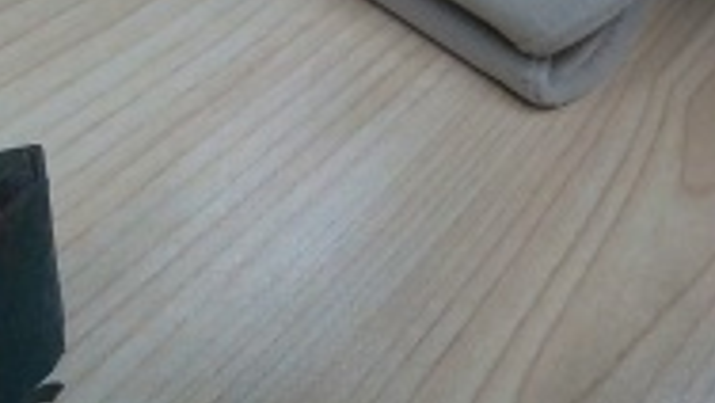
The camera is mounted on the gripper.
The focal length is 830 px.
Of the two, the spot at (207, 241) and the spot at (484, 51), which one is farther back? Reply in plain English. The spot at (484, 51), by depth.
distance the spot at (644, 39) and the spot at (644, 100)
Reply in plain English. Somewhere around 19 mm.
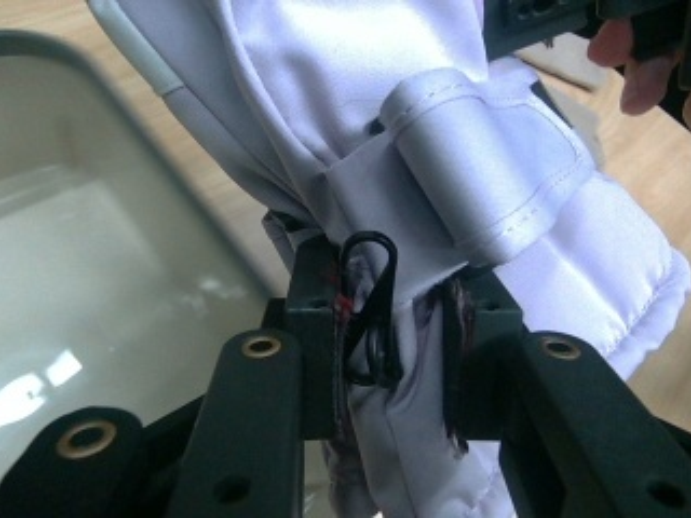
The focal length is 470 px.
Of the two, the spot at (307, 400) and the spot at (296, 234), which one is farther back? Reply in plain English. The spot at (296, 234), by depth.
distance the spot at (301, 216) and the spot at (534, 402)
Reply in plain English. Somewhere around 67 mm.
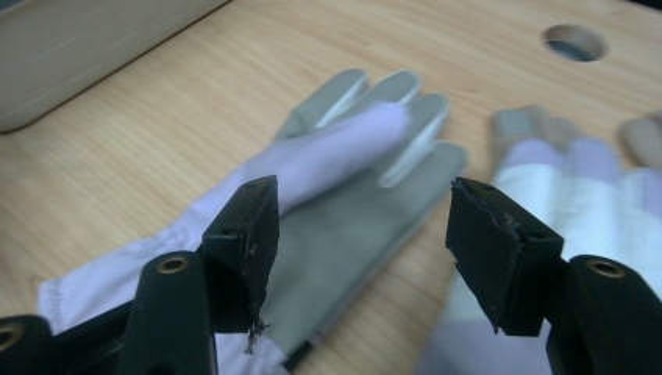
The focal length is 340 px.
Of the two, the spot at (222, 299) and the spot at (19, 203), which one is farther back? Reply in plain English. The spot at (19, 203), by depth.
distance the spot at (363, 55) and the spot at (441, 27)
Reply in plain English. Somewhere around 82 mm.
